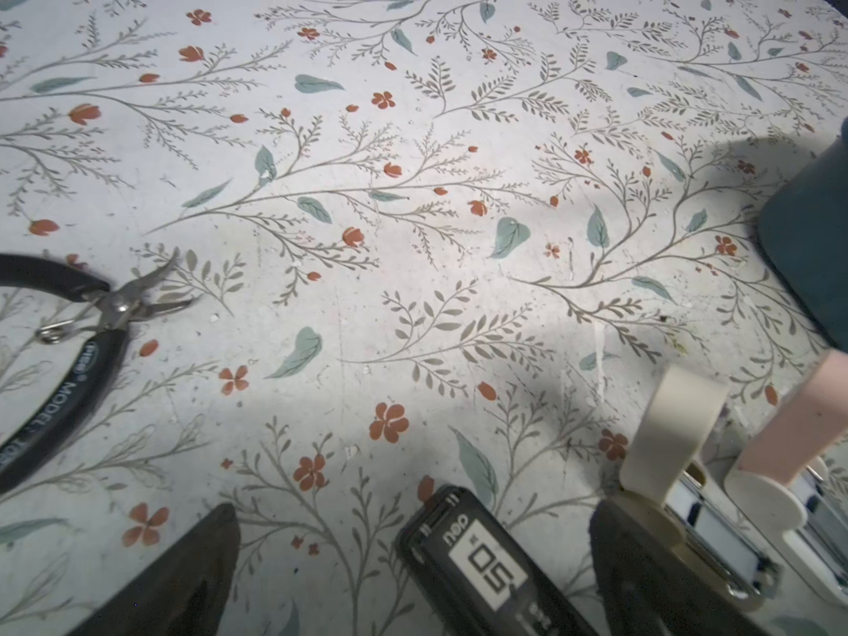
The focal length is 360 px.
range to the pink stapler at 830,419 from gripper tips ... 5.6 inches.
